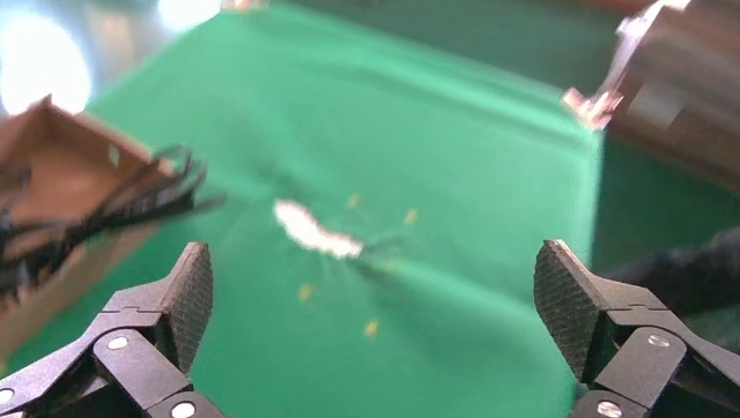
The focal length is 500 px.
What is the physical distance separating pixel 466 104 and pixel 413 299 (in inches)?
13.29

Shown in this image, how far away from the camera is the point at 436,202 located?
56.2 centimetres

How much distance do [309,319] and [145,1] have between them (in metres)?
2.340

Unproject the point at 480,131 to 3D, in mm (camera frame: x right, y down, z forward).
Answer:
(142, -101, 666)

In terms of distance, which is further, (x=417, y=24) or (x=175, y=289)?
(x=417, y=24)

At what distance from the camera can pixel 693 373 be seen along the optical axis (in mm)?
104

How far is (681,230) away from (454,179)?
1.507 m

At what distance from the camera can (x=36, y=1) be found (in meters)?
2.149

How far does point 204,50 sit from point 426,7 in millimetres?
2164

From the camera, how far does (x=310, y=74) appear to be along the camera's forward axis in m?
0.690

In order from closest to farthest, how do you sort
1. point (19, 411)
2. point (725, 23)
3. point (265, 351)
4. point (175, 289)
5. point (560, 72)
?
point (19, 411) < point (175, 289) < point (265, 351) < point (725, 23) < point (560, 72)

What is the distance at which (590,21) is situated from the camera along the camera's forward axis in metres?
2.805

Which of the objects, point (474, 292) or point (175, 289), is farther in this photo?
point (474, 292)

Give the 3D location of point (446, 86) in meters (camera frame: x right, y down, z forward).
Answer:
(0.107, -0.173, 0.723)

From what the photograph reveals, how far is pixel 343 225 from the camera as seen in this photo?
20.33 inches

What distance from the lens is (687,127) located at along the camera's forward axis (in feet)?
6.102

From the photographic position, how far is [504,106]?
714 mm

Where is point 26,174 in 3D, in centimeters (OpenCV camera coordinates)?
(-34.0, -3.4, 47.8)

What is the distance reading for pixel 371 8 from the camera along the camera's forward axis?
2.548 meters

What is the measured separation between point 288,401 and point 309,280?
11.6 cm

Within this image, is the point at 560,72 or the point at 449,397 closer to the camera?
the point at 449,397

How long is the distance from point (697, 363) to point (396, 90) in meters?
0.624

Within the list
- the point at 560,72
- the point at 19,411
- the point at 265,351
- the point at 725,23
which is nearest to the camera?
the point at 19,411
